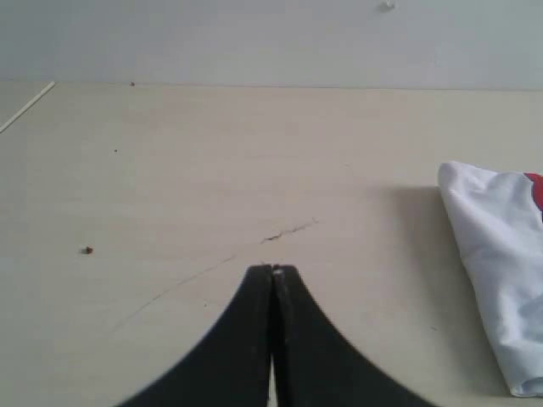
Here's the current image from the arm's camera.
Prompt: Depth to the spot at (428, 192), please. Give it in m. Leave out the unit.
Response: 0.448

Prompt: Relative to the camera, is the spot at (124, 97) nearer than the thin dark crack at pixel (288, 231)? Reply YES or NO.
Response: NO

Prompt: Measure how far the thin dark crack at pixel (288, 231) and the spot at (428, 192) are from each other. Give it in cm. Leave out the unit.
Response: 16.4

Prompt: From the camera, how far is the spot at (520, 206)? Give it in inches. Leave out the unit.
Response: 15.0

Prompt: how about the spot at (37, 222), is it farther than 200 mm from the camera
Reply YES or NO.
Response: YES

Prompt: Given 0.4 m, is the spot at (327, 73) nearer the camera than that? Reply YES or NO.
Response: NO

